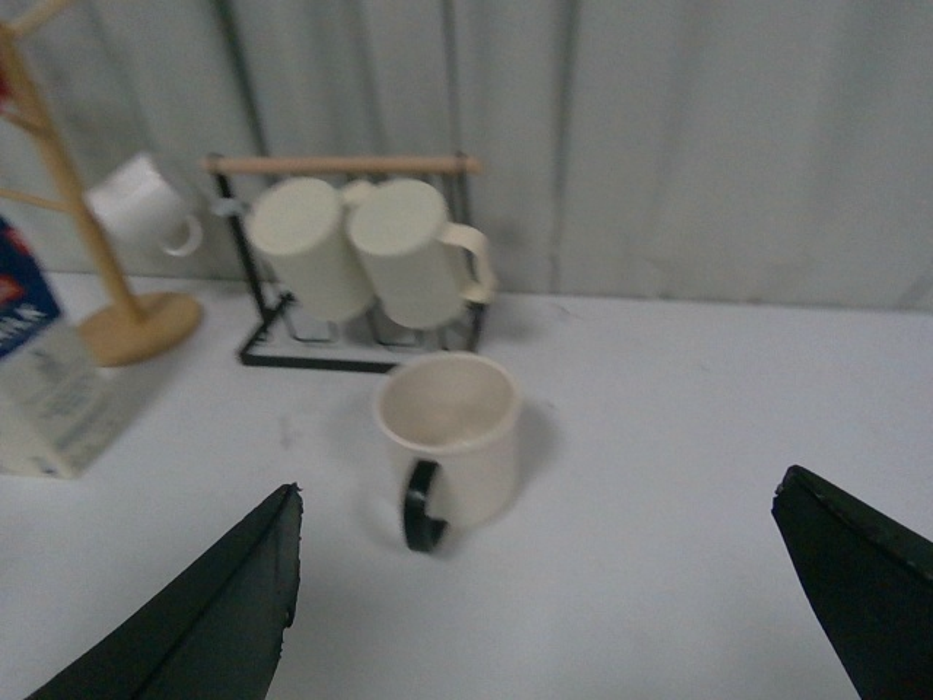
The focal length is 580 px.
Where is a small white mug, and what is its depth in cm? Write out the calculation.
Position in the image: (143, 203)
Endpoints: (117, 239), (190, 183)
Apparent span = sqrt((190 - 117)^2 + (239 - 183)^2) = 92 px
Actual span: about 8.8 cm
Depth = focal length * actual span / apparent span = 580 * 8.8 / 92 = 55.5 cm
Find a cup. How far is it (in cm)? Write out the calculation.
Position in the image: (448, 407)
Endpoints: (435, 354), (477, 524)
Apparent span = sqrt((477 - 435)^2 + (524 - 354)^2) = 175 px
Actual span: about 12.1 cm
Depth = focal length * actual span / apparent span = 580 * 12.1 / 175 = 40.1 cm
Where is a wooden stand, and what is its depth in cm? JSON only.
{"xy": [131, 331], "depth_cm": 60.0}
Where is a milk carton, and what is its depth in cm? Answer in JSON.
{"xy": [60, 422], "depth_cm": 44.0}
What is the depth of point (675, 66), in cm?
45.0
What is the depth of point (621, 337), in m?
0.566
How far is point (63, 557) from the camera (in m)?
0.402
